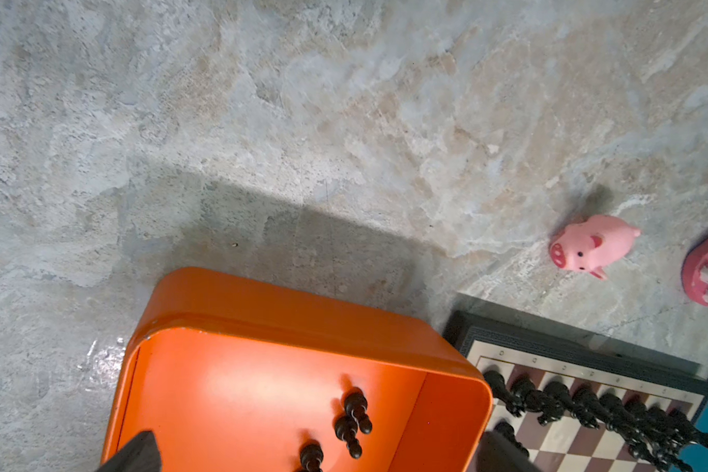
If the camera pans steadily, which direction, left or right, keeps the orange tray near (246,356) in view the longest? left
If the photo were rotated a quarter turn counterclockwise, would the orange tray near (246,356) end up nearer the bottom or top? bottom
